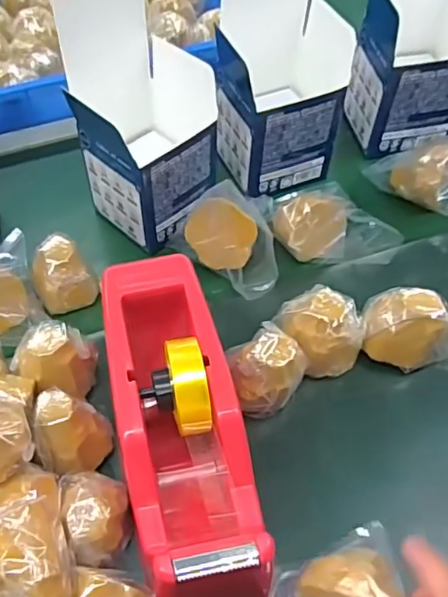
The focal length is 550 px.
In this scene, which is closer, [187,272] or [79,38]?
[187,272]

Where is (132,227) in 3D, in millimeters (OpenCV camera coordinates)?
(-79, -59, 470)

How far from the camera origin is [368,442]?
0.391 metres

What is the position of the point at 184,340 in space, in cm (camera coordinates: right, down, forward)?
(-2.3, 2.5, 31.1)

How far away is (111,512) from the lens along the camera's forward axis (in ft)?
0.957

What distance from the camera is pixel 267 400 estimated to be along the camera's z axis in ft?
1.174

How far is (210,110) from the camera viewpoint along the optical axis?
44.2 cm

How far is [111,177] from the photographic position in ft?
1.459

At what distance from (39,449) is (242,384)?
0.455ft

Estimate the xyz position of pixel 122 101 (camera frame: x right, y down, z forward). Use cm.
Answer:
(-8.3, -15.4, 45.4)

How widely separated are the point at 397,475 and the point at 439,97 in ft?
1.080

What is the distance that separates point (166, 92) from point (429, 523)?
0.384 meters

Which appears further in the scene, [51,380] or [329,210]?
[329,210]

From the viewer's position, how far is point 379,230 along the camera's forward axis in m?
0.455

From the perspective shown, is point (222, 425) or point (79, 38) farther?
point (79, 38)

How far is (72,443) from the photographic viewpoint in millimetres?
324

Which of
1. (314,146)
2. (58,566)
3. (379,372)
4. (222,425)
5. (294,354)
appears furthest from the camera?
(314,146)

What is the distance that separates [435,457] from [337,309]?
12.2cm

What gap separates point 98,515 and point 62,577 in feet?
0.147

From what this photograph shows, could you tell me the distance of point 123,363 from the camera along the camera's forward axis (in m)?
0.310

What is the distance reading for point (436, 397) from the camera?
405 mm

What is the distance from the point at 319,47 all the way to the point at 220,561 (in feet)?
1.377

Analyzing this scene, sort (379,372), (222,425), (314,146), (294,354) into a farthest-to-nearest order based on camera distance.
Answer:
(314,146) → (379,372) → (294,354) → (222,425)
